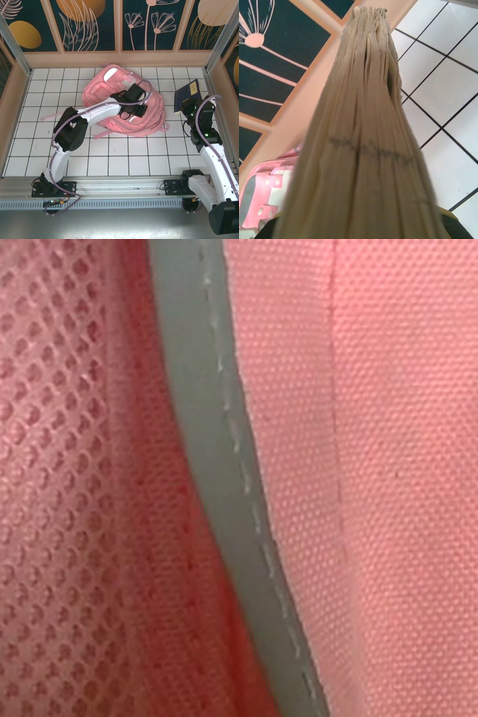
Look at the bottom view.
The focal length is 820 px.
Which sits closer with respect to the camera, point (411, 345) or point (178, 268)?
point (178, 268)

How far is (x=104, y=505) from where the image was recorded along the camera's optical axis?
9.4cm

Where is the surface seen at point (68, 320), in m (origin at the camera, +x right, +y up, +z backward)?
(-0.019, 0.018, -0.095)

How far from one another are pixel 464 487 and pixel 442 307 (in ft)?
0.08

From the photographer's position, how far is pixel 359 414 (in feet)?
0.33

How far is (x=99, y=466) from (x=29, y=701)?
27 mm

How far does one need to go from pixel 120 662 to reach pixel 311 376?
1.55 inches

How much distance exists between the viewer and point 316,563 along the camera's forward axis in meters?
0.09

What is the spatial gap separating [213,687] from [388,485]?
0.03 m

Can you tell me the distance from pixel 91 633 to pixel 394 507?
0.04m

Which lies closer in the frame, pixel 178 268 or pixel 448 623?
pixel 178 268

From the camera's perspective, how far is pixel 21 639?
0.297ft

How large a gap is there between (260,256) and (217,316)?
0.053ft

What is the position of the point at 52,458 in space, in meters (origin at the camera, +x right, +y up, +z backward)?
(-0.021, 0.002, -0.094)

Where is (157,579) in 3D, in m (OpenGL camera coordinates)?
(-0.009, -0.012, -0.093)

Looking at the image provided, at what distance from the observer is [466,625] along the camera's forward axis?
100 millimetres

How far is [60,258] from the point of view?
0.10 m

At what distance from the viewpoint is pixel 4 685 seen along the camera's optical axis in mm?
90

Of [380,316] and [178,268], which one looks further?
[380,316]

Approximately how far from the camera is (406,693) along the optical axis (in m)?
0.10

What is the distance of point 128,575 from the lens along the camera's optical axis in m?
0.09
